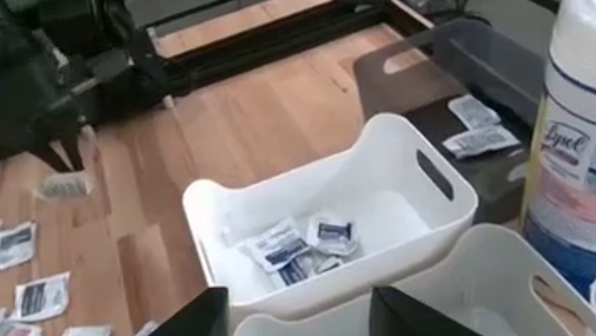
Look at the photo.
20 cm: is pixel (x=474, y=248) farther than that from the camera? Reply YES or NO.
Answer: YES
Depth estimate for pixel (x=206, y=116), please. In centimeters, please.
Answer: Its depth is about 65.7 cm.
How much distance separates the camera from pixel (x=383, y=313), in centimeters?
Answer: About 9.4 cm from the camera.
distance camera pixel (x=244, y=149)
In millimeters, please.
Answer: Looks like 596 mm.
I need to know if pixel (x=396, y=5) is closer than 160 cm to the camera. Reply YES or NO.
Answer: YES
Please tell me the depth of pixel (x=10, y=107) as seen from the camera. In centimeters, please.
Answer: Looks like 40.9 cm.
